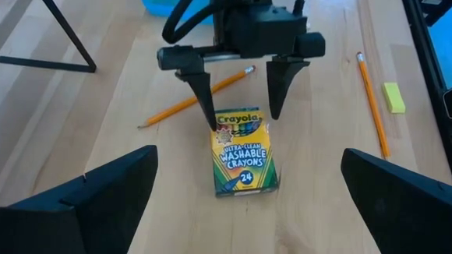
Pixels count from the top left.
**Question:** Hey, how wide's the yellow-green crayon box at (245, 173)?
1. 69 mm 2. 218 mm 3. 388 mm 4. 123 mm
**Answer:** 1.

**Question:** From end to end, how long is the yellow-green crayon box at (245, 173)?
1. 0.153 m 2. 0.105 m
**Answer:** 2.

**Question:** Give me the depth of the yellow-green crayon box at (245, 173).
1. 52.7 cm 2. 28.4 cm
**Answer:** 2.

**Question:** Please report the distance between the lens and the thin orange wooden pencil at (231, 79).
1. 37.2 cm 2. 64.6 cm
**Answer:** 1.

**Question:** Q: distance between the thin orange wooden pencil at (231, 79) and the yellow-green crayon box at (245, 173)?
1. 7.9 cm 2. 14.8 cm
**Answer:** 2.

